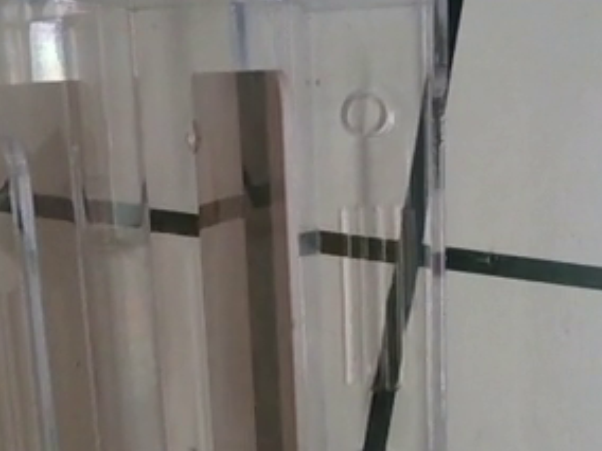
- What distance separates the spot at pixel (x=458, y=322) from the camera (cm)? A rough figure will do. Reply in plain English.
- From the lens, the spot at pixel (x=458, y=322) is about 15 centimeters away.
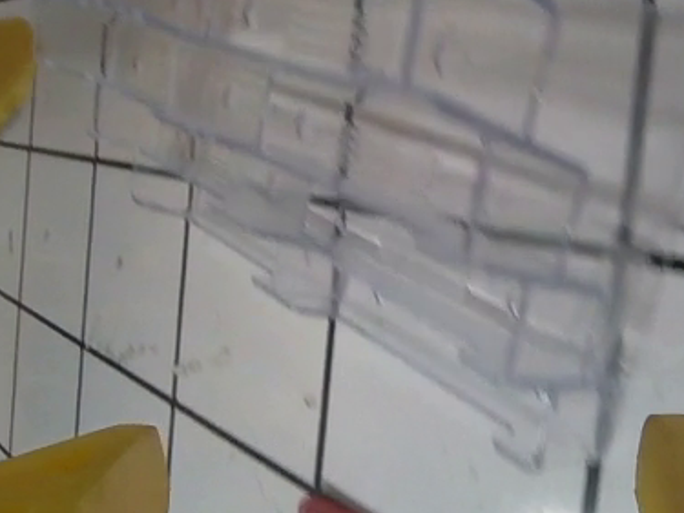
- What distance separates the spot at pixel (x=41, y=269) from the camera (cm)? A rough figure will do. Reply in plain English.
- From the lens, the spot at pixel (x=41, y=269) is about 45 centimeters away.
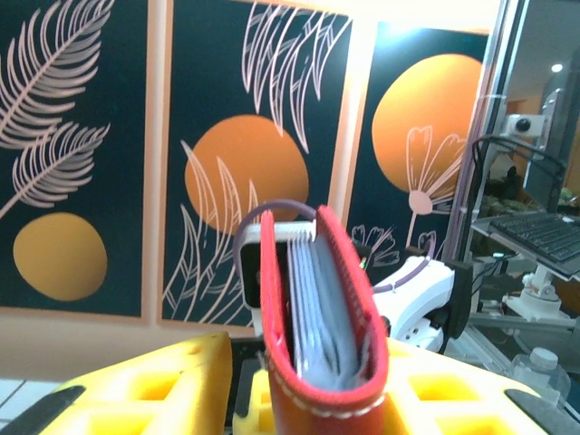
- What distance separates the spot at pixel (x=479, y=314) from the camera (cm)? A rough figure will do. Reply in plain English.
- From the lens, the spot at pixel (x=479, y=314) is about 115 centimeters away.
